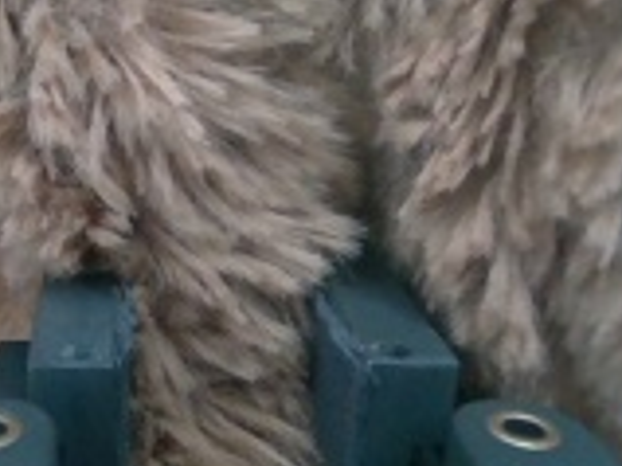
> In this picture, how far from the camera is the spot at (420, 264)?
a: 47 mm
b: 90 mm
b
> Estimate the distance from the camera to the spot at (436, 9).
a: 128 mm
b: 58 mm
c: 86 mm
c
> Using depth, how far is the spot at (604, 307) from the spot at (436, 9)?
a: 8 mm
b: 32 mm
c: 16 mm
b
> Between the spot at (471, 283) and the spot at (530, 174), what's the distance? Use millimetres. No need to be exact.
12 mm
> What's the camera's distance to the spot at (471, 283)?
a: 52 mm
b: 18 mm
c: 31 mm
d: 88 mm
d
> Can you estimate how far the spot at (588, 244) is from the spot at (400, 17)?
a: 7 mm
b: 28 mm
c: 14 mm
b
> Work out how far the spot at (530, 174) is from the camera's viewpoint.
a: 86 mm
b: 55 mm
a
